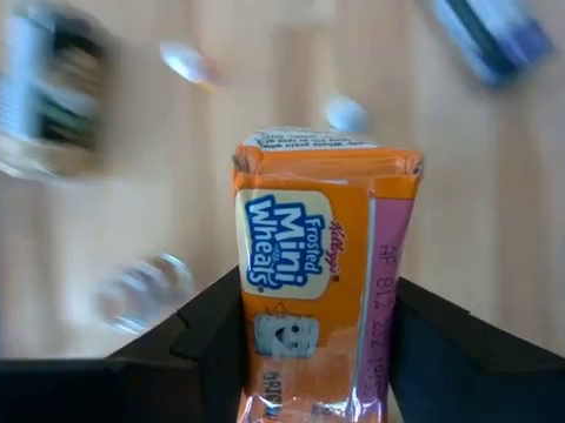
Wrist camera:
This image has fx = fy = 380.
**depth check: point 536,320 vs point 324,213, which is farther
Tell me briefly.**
Comparing point 324,213 and point 536,320, the more distant object is point 536,320.

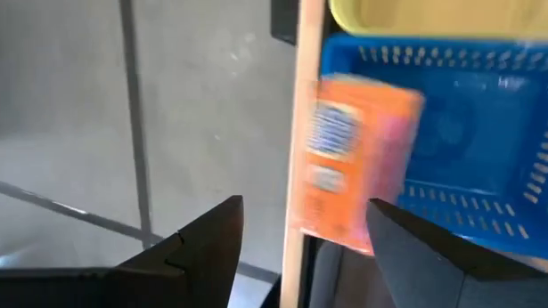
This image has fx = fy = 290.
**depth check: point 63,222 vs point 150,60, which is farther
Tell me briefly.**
Comparing point 150,60 and point 63,222, the more distant object is point 63,222.

